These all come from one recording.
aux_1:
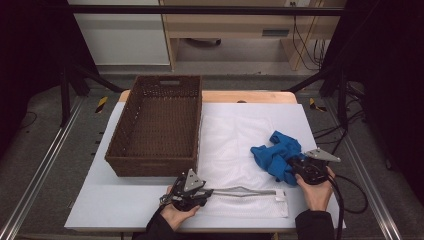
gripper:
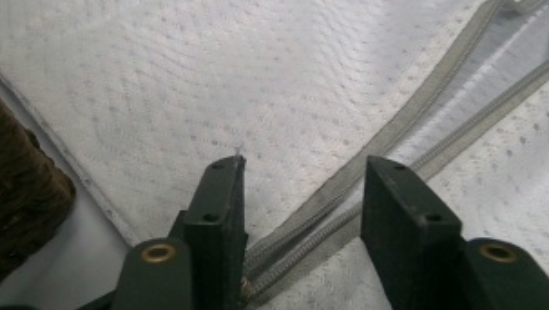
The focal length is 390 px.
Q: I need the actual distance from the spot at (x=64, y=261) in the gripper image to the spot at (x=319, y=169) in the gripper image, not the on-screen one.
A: 0.077 metres
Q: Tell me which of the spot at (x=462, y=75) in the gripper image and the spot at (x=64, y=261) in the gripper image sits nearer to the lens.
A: the spot at (x=64, y=261) in the gripper image
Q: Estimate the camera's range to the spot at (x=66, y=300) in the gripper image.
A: 0.098 metres
